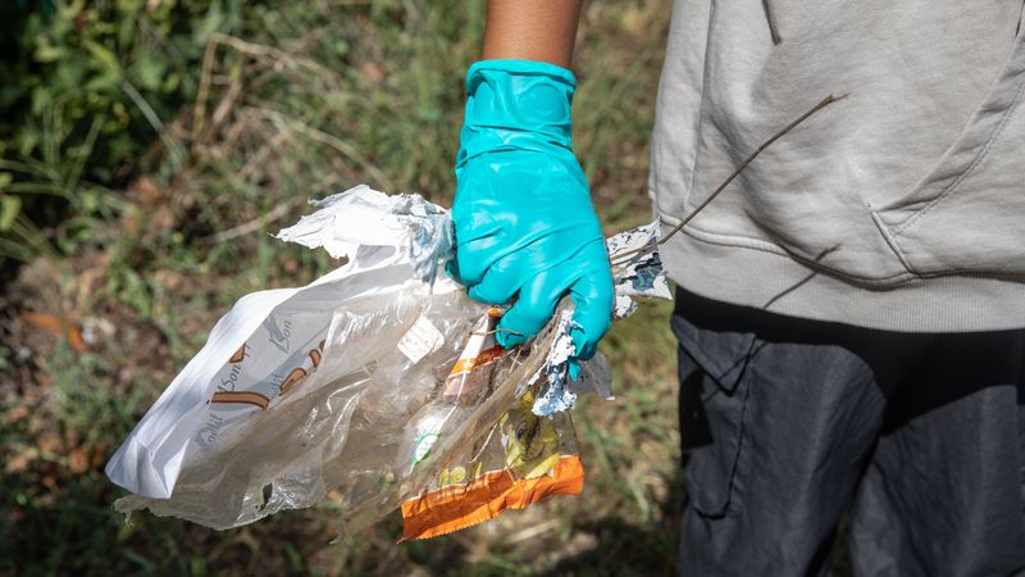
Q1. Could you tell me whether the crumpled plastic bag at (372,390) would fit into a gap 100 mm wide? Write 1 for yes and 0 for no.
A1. 0

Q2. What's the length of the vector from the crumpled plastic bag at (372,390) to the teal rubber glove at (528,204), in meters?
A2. Somewhere around 0.155 m.

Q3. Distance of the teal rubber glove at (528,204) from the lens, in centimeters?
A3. Estimated at 81.3 cm.

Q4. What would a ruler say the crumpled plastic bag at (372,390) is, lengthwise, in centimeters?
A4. Probably 35.2 cm.

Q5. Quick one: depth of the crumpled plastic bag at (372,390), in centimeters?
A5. The crumpled plastic bag at (372,390) sits about 86.8 cm away.

